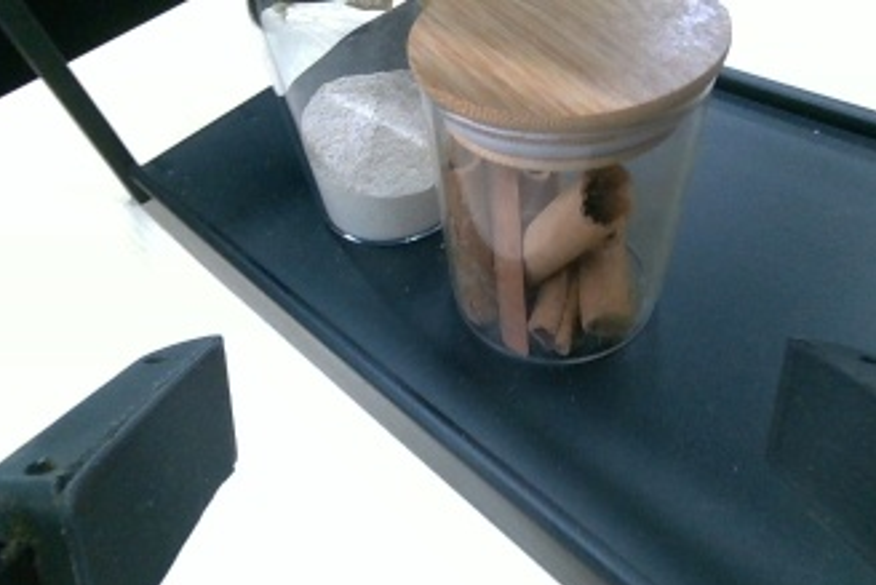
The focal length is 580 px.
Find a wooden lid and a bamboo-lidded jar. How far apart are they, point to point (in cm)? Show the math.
Wooden lid: pixel (532, 65), depth ≈ 11.6 cm
Bamboo-lidded jar: pixel (564, 84), depth ≈ 11.1 cm
Offset in the image plane ≈ 0.8 cm
Depth offset = 11.6 - 11.1 = 0.5 cm
Distance = sqrt(offset in the image plane^2 + depth offset^2) = sqrt(0.8^2 + 0.5^2) = 0.9 cm
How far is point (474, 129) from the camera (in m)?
0.116
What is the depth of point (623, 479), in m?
0.148
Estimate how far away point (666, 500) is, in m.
0.144
